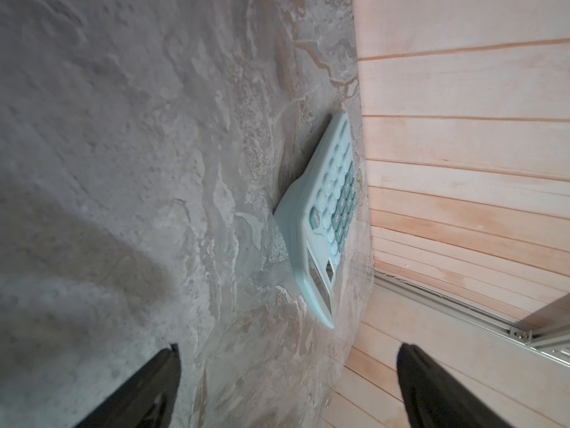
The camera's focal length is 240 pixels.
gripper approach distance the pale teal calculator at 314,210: 0.084 m
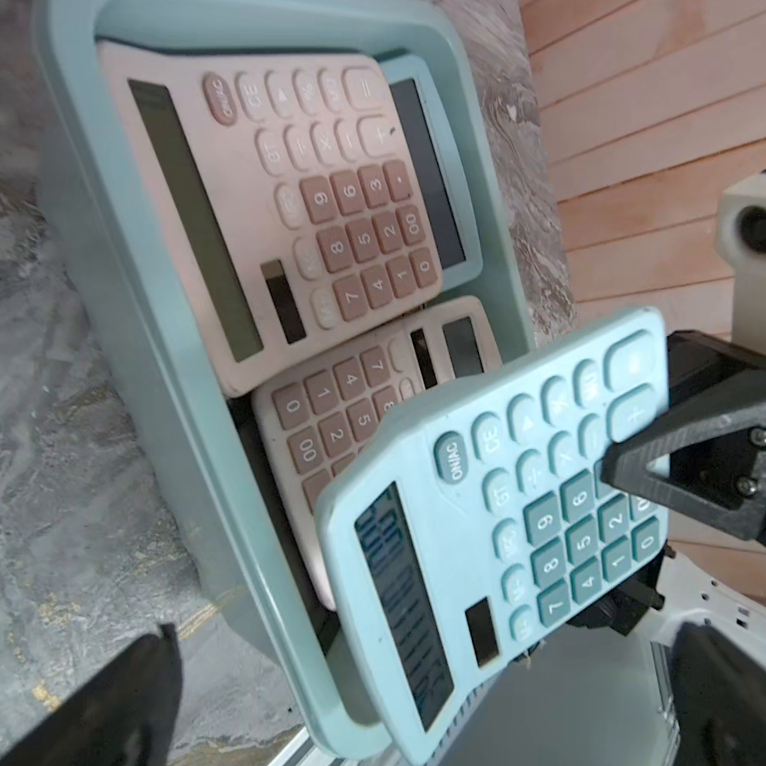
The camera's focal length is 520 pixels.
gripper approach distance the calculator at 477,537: 0.068 m
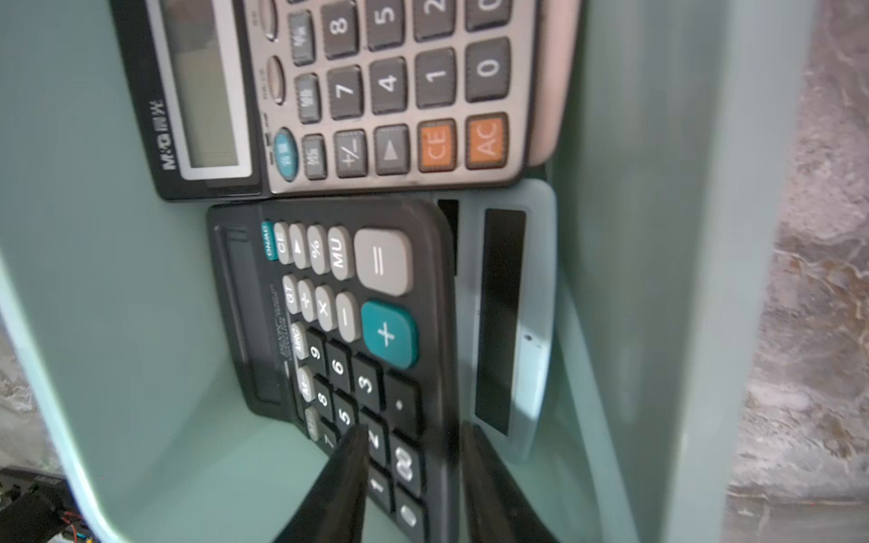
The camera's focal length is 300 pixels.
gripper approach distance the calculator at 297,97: 0.074 m
